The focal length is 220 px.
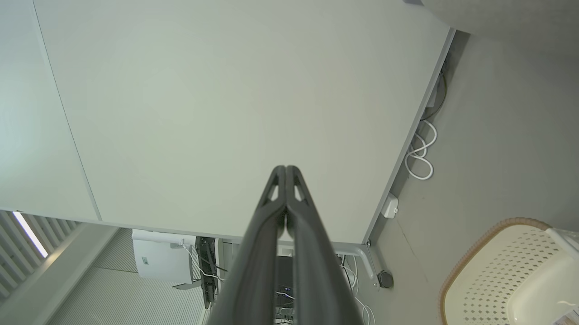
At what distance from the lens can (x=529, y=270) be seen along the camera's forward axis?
0.386 m

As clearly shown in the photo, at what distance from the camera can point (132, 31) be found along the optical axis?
592 mm

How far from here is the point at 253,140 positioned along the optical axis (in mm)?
764

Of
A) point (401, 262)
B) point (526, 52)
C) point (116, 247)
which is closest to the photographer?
point (526, 52)

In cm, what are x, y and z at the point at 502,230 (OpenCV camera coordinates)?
(35.0, 11.3, 34.2)

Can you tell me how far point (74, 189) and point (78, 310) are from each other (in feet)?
6.141

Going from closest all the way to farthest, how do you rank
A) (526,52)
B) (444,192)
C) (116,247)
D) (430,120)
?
(526,52) → (444,192) → (430,120) → (116,247)

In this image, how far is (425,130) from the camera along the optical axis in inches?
30.78

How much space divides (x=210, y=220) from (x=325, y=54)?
2.576 ft

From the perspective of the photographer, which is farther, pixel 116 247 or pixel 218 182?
pixel 116 247

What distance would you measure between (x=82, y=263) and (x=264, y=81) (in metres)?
2.572

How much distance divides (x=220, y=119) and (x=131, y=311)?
2.253 meters

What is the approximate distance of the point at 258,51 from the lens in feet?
2.051

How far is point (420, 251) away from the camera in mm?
742

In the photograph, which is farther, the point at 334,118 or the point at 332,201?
the point at 332,201

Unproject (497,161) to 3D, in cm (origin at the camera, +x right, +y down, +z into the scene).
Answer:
(50.6, 0.1, 51.2)

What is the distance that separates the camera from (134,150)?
77.7 cm

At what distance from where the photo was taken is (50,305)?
1.690 metres

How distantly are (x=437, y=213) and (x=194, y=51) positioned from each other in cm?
88.5

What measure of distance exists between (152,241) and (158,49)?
937 millimetres

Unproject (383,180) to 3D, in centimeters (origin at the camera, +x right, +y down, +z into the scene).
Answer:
(37.1, 7.5, 85.3)

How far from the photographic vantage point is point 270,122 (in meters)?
0.732

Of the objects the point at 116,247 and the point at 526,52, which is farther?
the point at 116,247
